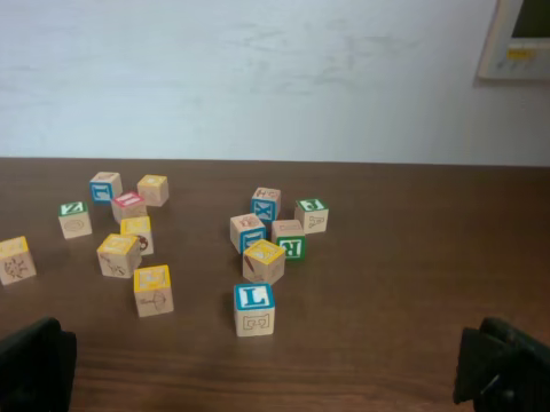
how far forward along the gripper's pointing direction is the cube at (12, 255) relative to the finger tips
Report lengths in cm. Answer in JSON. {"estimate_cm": 23.0}
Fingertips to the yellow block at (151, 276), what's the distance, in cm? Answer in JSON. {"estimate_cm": 25.0}
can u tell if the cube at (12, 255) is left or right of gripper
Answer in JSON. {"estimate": "left"}
